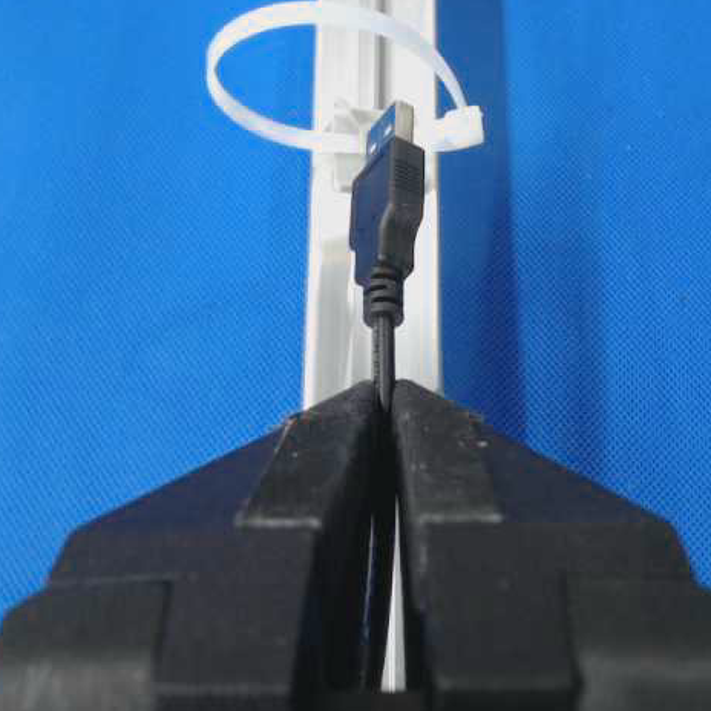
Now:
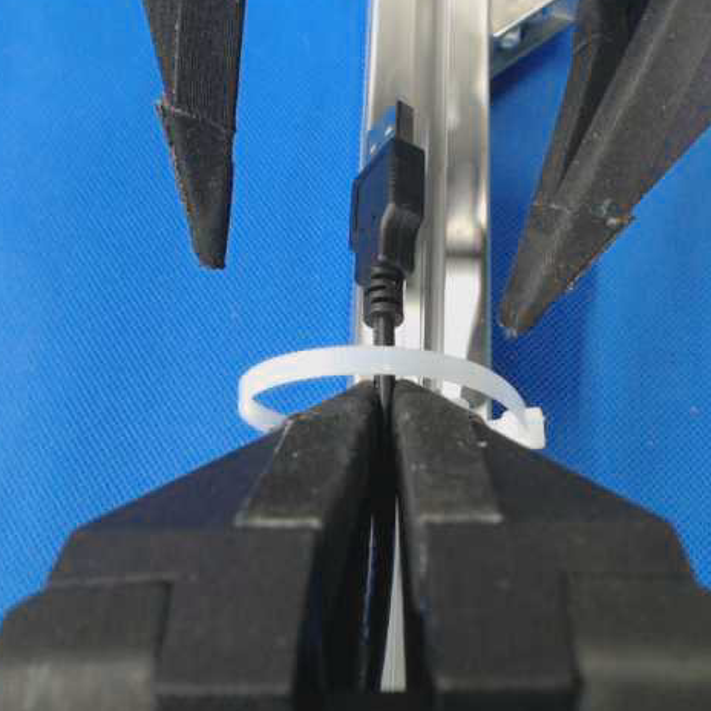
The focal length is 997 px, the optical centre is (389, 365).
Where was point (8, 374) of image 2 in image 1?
[11, 131]
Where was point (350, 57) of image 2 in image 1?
out of view
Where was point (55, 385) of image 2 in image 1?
[54, 139]
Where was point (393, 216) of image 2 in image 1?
moved
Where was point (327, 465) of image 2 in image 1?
on the gripper
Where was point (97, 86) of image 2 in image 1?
out of view
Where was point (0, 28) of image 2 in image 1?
out of view
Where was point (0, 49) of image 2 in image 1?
out of view
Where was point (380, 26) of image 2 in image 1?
out of view
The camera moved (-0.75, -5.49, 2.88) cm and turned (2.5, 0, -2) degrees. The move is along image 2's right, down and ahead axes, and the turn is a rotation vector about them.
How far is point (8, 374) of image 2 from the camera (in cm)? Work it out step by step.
Match in image 1: (11, 131)
Lens distortion: small
With the camera's turn undone = (11, 131) rotated by (-2.5, 0, 2) degrees = (22, 164)
Parallax in y = 164 − 374 = -210 px
Pixels from centre = 164 − 365 = -201 px
Depth = (focal length × move down − pixels from centre × move ahead) ÷ parallax = (997 × (-5.49) − (-201) × 2.88) ÷ (-210) = (-5473.53 − (-578.88)) ÷ (-210) = -4894.65 ÷ (-210) = 23.3 cm
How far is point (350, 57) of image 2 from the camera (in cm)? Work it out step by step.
Match in image 1: out of view, so can't triangulate
Estimated depth ≈ 27.7 cm
